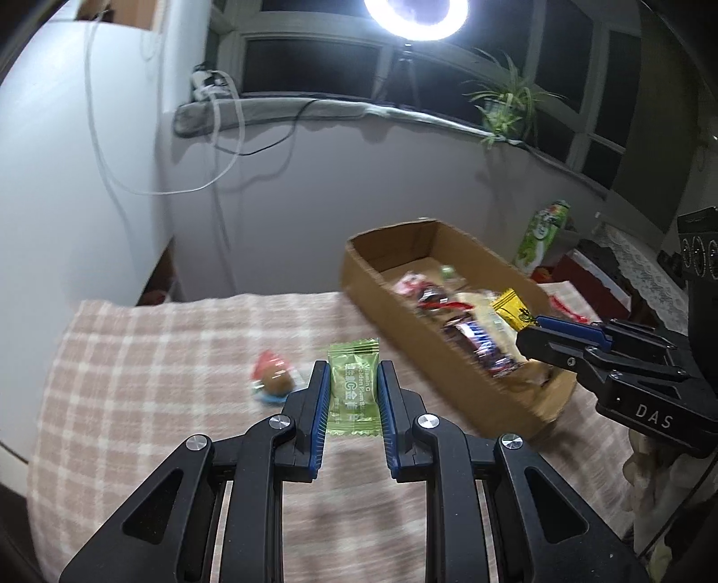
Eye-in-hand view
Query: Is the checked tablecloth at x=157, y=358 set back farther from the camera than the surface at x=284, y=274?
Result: No
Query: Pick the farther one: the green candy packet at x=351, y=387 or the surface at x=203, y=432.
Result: The more distant is the surface at x=203, y=432.
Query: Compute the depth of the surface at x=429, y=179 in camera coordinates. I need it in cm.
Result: 63.8 cm.
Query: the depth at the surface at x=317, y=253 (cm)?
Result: That's 71.9 cm.
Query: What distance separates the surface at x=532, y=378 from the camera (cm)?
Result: I'd estimate 22.1 cm.
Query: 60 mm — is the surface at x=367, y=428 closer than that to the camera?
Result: No
